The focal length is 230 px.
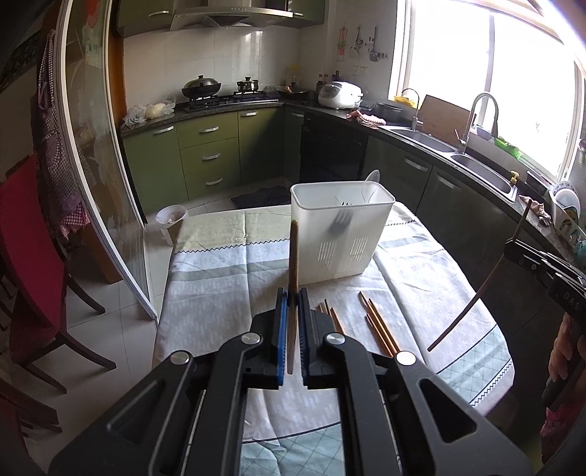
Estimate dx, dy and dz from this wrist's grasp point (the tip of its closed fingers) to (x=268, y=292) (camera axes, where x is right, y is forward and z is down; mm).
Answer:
(-35, 226, 49)

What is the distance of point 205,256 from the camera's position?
0.409 m

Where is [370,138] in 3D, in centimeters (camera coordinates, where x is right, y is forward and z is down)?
(41.5, 104.5, -53.2)

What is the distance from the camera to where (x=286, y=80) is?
6.176ft

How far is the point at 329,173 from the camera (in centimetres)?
144.0

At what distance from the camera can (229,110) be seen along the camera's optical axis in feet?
4.540

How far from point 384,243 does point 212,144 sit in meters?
1.477

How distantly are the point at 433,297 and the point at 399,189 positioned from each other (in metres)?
0.805

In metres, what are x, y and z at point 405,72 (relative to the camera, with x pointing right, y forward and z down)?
(0.873, 1.200, -1.276)

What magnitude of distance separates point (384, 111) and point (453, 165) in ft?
2.539

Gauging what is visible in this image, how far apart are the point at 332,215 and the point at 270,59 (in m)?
2.248

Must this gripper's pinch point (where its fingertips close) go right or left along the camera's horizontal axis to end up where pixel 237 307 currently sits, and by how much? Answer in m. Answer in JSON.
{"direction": "left", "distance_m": 0.082}

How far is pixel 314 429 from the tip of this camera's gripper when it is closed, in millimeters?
209

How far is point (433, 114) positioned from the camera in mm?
1075

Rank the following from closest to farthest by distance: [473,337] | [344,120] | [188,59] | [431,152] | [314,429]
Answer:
[314,429] < [473,337] < [431,152] < [344,120] < [188,59]

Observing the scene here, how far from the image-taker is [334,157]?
1343 mm

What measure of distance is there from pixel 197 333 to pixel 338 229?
0.826 ft

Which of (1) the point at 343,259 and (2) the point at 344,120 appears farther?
(2) the point at 344,120

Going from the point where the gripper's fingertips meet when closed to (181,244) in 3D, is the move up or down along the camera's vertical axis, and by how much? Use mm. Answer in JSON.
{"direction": "up", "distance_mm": 26}

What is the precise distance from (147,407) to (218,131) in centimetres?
171.1

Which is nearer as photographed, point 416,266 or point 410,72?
point 416,266

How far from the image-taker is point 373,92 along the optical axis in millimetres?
1410

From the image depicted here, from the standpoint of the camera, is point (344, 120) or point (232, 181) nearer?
point (344, 120)

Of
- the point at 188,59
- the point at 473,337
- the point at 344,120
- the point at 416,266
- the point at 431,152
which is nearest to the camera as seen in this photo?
the point at 473,337

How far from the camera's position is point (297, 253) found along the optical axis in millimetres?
135

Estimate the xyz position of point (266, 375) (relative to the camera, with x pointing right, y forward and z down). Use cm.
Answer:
(-0.8, 6.2, 4.3)

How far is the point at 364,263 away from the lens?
14.57 inches
